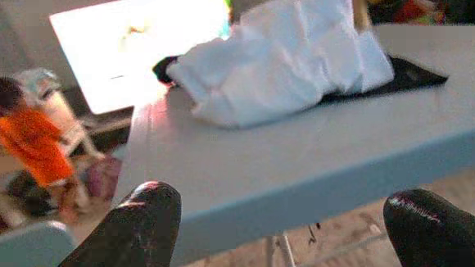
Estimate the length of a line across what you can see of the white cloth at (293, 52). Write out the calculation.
Real size ≈ 20.1 cm
Opposite edges: (184, 87), (357, 32)
Size in pixels = √((357 - 184)² + (87 - 32)²) = 182 px
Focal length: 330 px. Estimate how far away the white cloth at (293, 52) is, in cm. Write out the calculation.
Depth = focal length · real size / size in pixels = 330 · 20.1 / 182 = 36.4 cm
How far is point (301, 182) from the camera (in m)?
0.224
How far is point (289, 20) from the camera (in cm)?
37.4
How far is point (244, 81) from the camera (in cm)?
33.2
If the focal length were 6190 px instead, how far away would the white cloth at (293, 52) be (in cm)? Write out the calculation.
Depth = focal length · real size / size in pixels = 6190 · 20.1 / 182 = 683.6 cm
